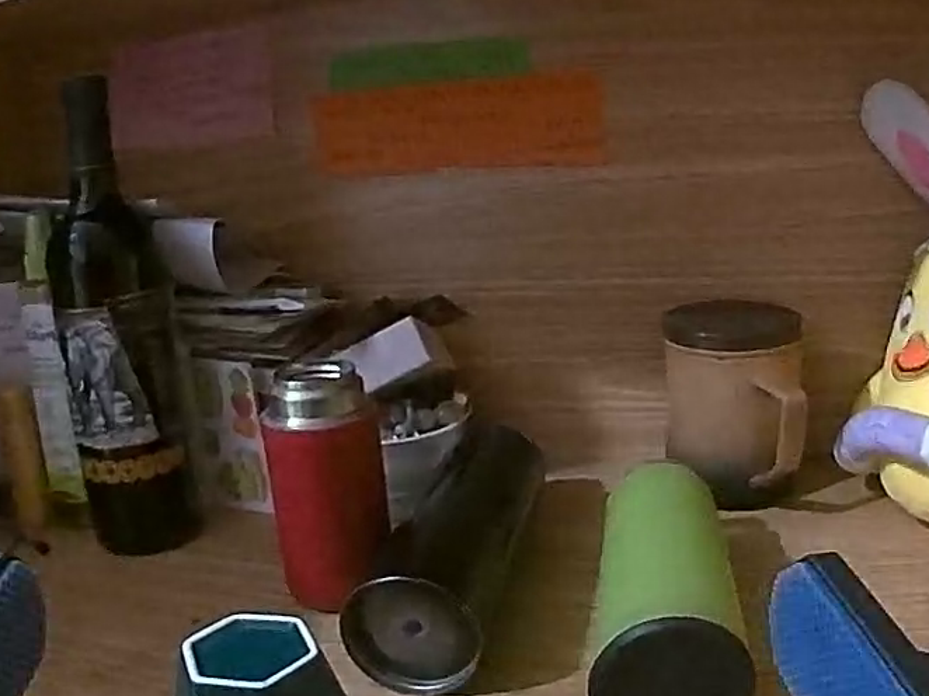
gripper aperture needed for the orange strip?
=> 6.1 cm
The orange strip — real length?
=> 20.9 cm
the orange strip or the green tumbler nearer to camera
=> the green tumbler
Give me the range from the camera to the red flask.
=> 42.1 cm
